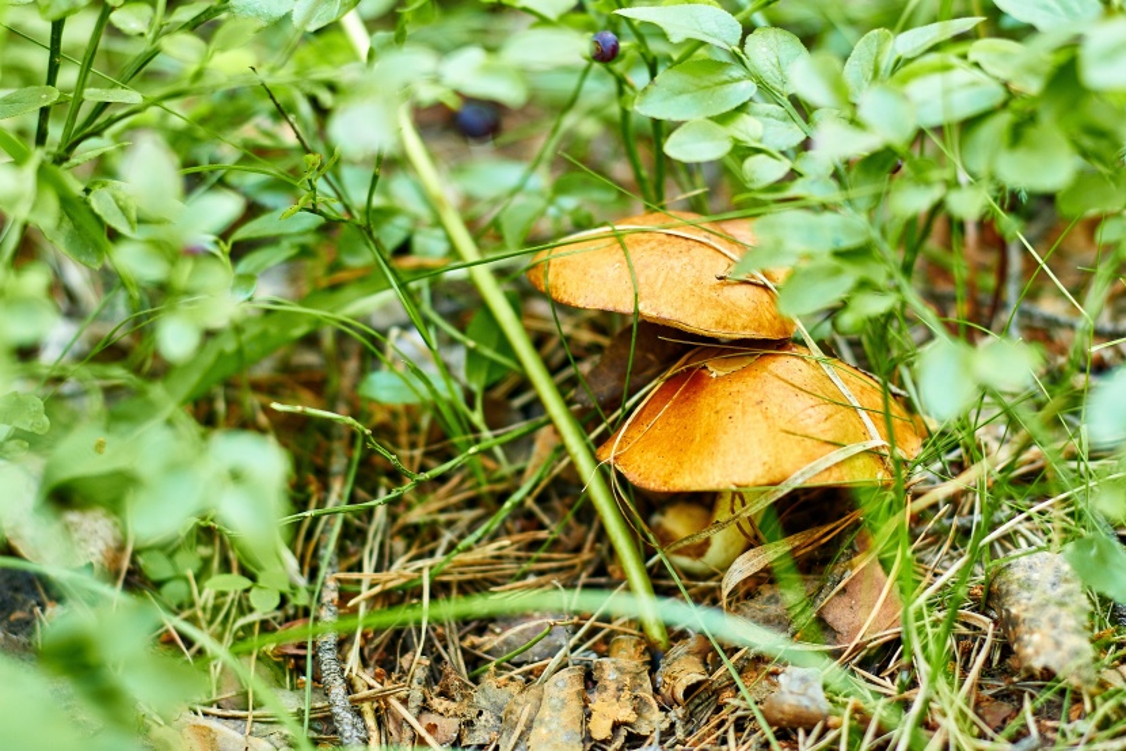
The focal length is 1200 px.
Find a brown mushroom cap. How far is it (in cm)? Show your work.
Position in the image: (753, 424)
Endpoints: (598, 448), (905, 413)
Size in pixels = sqrt((905 - 598)**2 + (448 - 413)**2) = 309 px
True size ~ 6.7 cm
Depth = focal length * true size / size in pixels = 1200 * 6.7 / 309 = 26.0 cm
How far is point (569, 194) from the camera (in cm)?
34.3
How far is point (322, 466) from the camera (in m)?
0.338
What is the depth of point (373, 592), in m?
0.296
